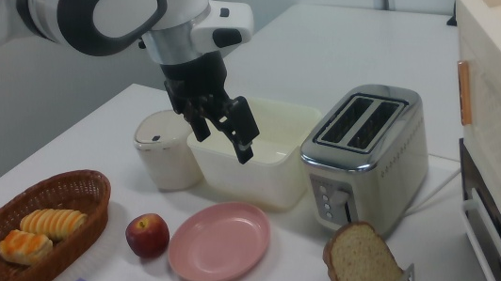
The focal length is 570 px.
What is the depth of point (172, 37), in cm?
63.3
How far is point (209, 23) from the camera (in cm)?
63.8
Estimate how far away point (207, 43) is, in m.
0.648
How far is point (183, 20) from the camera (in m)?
0.626
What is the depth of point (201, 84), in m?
0.681
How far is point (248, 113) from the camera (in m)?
0.699
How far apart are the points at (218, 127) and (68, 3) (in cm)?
25.3
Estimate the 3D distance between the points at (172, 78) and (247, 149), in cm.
13.6
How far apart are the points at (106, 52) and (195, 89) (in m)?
0.138
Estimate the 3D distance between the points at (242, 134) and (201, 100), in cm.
7.3
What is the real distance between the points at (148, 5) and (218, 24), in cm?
9.2
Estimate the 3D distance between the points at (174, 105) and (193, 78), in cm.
13.0
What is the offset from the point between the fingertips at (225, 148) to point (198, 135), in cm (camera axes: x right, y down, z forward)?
-4.0, -1.6, 1.7
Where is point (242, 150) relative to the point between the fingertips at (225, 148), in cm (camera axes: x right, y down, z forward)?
2.7, 0.0, -5.2
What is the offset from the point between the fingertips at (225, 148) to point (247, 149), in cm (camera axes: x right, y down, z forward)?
3.3, -0.1, -5.1
